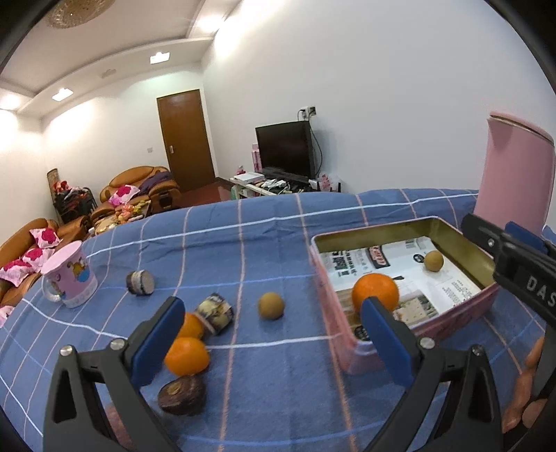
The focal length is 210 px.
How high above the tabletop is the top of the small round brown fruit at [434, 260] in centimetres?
2.4 centimeters
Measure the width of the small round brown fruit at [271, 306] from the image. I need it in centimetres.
2.6 centimeters
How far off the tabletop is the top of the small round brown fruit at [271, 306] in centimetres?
2.1 centimeters
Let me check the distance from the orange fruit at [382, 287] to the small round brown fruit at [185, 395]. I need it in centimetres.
18.2 centimeters
